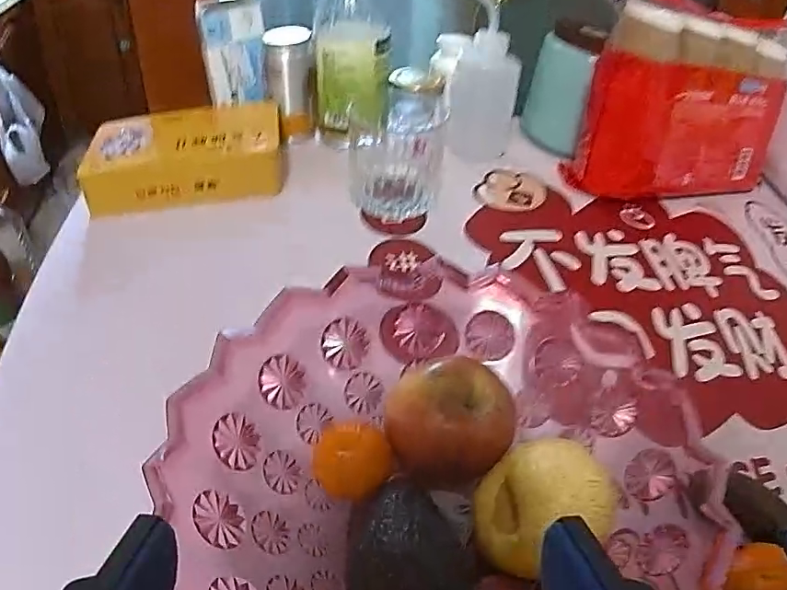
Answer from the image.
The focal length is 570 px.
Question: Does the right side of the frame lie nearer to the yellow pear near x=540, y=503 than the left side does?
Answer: Yes.

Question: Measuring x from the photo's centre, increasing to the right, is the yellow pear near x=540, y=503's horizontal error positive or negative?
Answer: Positive.

